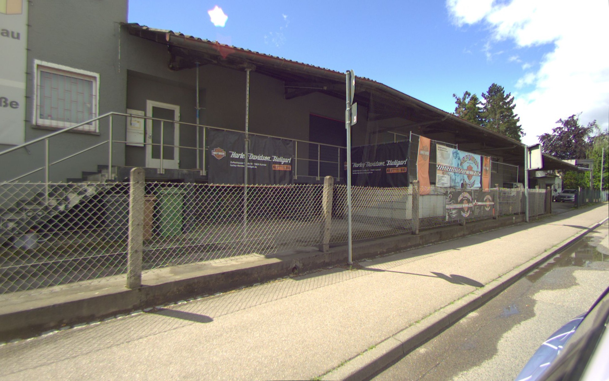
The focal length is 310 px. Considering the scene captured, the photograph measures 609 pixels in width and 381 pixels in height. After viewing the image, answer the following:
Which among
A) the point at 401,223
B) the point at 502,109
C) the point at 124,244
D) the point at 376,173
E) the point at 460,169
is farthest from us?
the point at 502,109

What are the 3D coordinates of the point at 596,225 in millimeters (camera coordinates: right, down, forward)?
(12195, 1542, 12981)

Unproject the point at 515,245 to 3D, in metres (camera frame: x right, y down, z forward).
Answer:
(5.36, 1.40, 7.87)

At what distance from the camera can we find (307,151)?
12.3m

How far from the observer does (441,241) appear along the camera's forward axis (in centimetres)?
811

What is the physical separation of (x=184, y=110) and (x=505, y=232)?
10.8 meters

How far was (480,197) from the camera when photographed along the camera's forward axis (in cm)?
1027

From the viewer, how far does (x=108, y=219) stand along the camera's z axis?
6283 mm

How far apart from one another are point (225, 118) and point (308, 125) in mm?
3510

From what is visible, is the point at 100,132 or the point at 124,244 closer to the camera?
the point at 124,244

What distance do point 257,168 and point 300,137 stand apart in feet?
12.4

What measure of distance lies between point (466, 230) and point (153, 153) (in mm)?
10161

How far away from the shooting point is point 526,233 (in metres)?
10.1

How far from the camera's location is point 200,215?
9.50 meters

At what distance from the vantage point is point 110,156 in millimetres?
7816

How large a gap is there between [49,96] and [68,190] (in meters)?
2.66

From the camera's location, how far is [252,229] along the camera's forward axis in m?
8.23

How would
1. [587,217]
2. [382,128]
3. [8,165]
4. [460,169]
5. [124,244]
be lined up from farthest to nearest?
1. [587,217]
2. [382,128]
3. [460,169]
4. [8,165]
5. [124,244]

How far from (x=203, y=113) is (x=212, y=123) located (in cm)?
38

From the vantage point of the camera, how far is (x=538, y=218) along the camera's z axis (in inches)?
600

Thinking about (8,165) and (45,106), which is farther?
(45,106)

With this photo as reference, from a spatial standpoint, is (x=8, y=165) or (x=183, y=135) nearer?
(x=8, y=165)

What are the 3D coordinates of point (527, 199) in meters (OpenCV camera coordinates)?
(10.15, 0.53, 14.11)
